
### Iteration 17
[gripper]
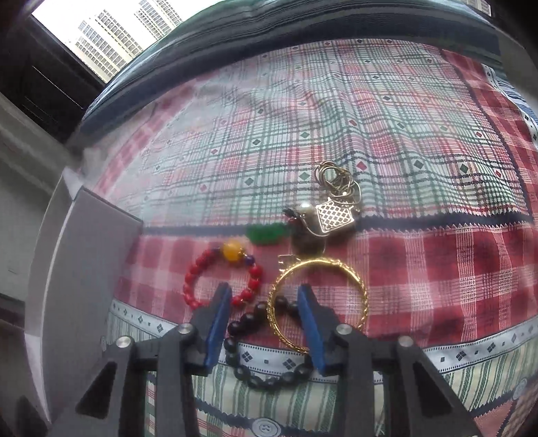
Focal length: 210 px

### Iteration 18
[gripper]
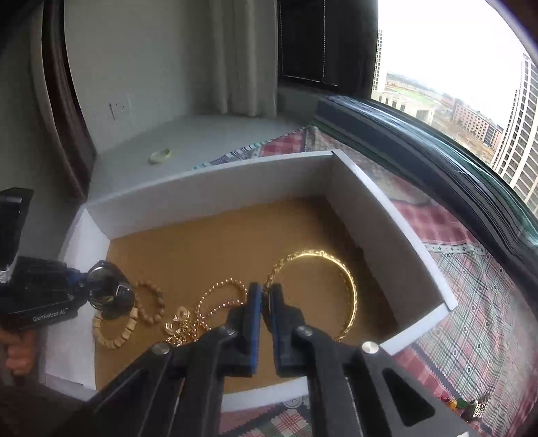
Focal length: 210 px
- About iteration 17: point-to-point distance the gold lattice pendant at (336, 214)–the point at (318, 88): 0.172 m.
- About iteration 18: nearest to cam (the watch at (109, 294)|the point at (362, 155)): The watch at (109, 294).
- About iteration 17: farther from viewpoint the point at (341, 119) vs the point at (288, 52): The point at (288, 52).
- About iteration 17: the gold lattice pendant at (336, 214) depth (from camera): 0.146 m.
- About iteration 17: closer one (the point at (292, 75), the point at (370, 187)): The point at (370, 187).
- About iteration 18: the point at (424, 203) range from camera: 0.388 m.
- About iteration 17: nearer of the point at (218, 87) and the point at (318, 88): The point at (318, 88).
